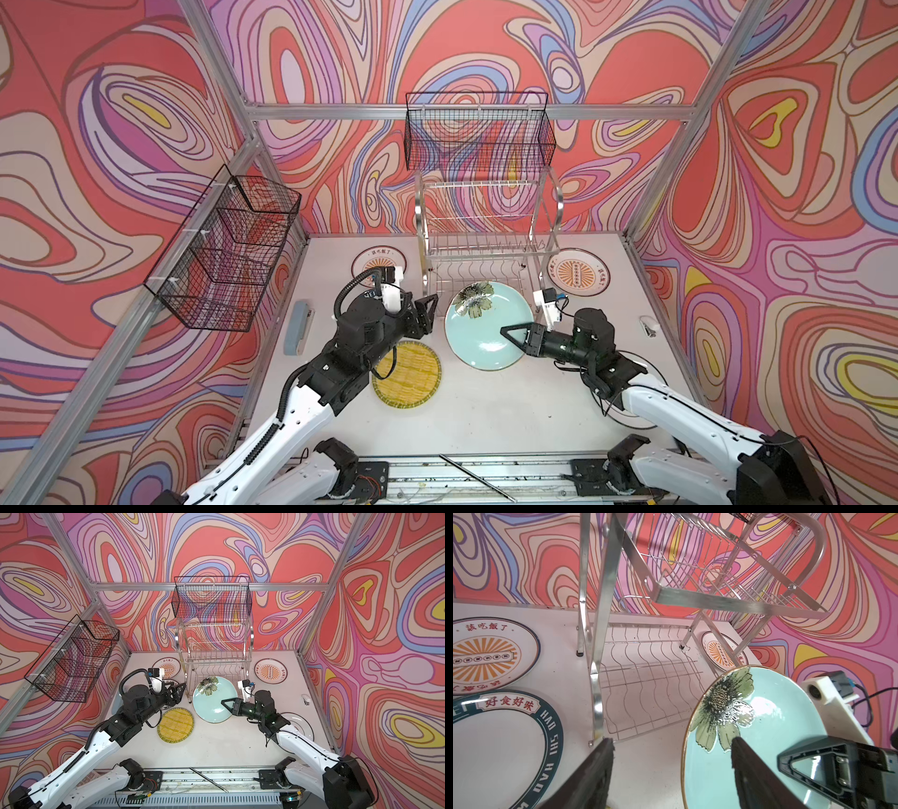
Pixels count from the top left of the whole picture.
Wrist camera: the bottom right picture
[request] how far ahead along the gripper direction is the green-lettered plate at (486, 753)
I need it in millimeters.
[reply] Approx. 110 millimeters.
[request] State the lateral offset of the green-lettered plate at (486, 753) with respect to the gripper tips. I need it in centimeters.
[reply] 27.2 centimeters to the left.
